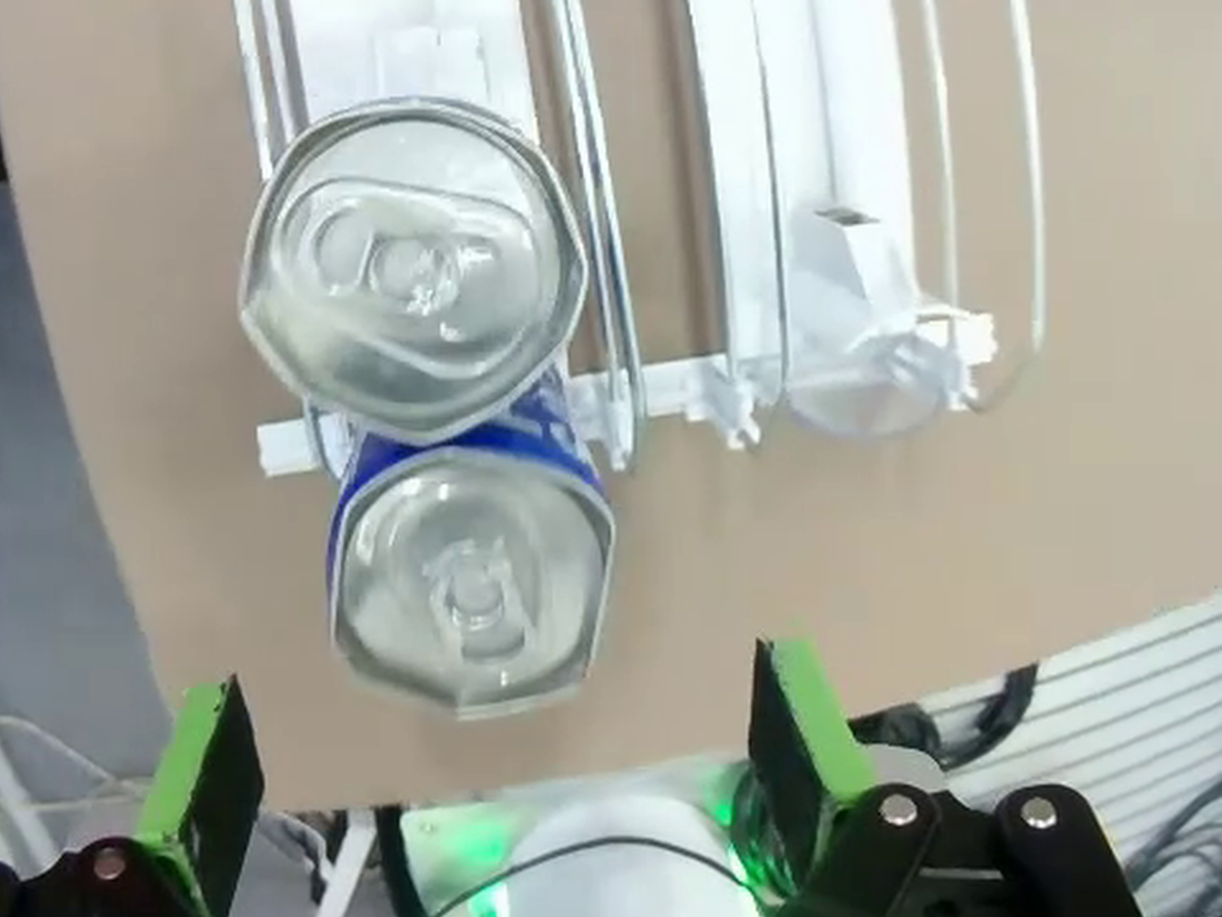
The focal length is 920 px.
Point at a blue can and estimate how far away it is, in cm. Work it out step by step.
Location: (469, 566)
Edge pixels: (331, 608), (611, 515)
Apparent span = sqrt((611 - 331)^2 + (608 - 515)^2) = 295 px
Actual span: about 5.0 cm
Distance = focal length * actual span / apparent span = 920 * 5.0 / 295 = 15.6 cm
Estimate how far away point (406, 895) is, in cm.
51.0
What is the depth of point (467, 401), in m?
0.140
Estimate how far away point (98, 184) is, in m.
0.263
